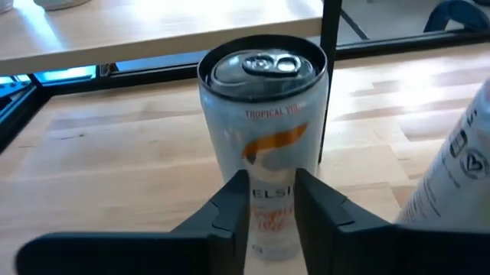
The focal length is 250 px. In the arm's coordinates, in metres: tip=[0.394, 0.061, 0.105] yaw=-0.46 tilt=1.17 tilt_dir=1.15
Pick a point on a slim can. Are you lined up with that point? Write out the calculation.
Slim can: pixel (262, 72)
Going straight down, the gripper lands at: (269, 182)
Gap right in the image: about -0.001 m
Gap up in the image: about 0.022 m
Image right, in the arm's axes = (cos(yaw), sin(yaw)) = (cos(-0.46), sin(-0.46)) = (0.896, -0.444)
Image up, in the arm's axes = (-sin(yaw), cos(yaw)) = (0.444, 0.896)
Move = gap right * image right + gap up * image up = -0.001 * (0.896, -0.444) + 0.022 * (0.444, 0.896) = (0.009, 0.020) m
New position = tip + move = (0.394, 0.061) + (0.009, 0.020) = (0.403, 0.081) m
Distance to move = sqrt(0.009^2 + 0.020^2) = 0.022 m
Lined up (within 0.02 m)? 0.022 >= 0.02, so no
